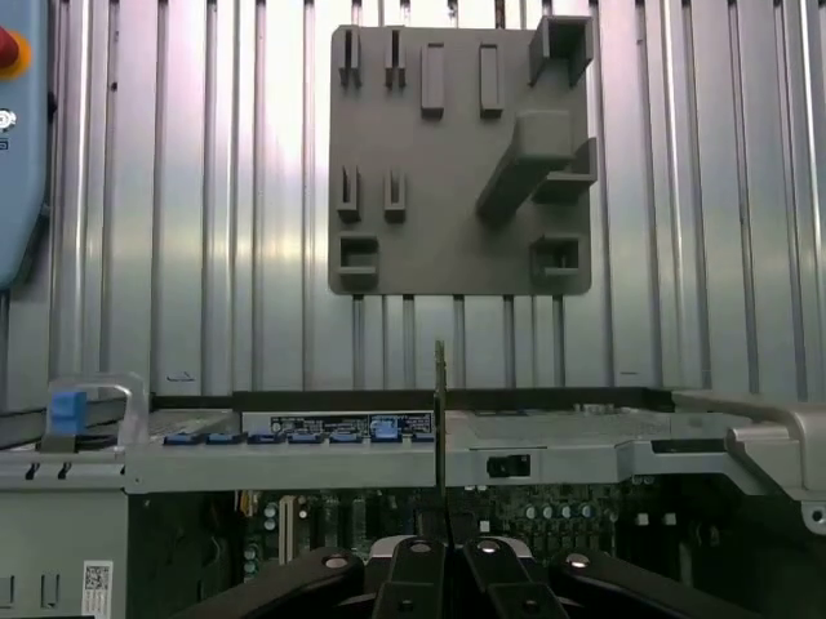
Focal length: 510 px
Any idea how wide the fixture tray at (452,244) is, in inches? 8.0 in
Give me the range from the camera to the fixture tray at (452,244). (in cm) 40.4 cm
